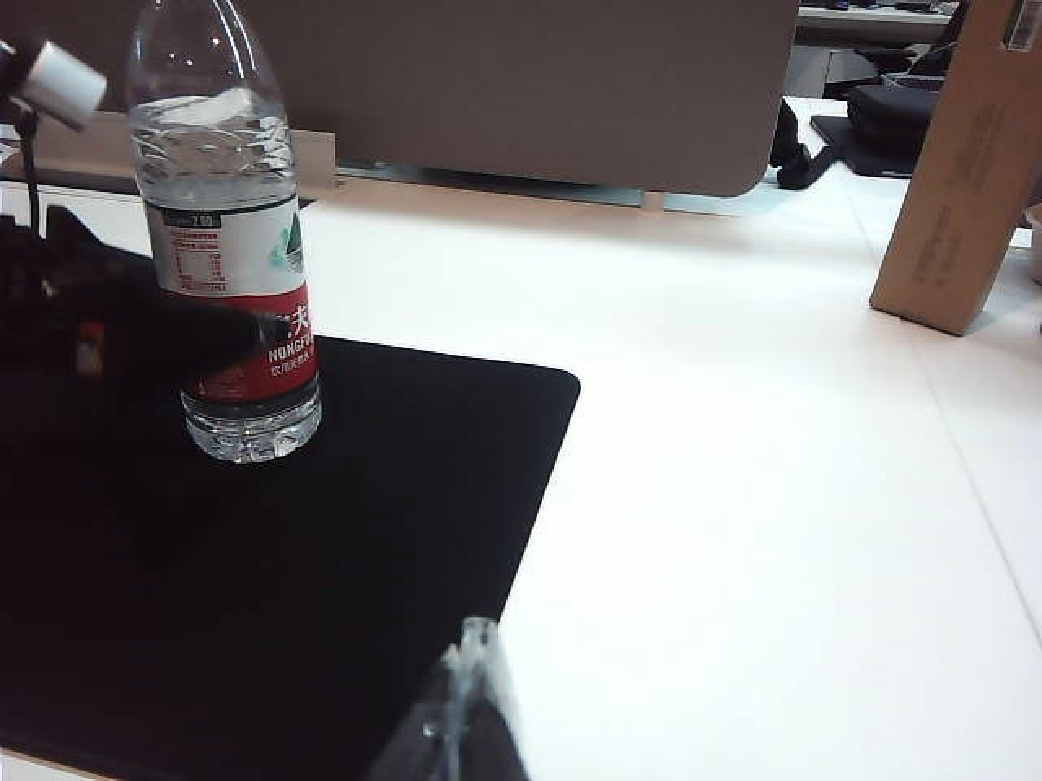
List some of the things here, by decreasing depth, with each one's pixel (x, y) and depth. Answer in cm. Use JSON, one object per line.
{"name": "black mat", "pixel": [837, 132], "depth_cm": 102.0}
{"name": "gray desk divider panel", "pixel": [650, 95], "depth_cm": 68.1}
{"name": "brown cardboard box", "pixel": [976, 173], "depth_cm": 48.2}
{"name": "black mat", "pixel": [168, 610], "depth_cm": 28.1}

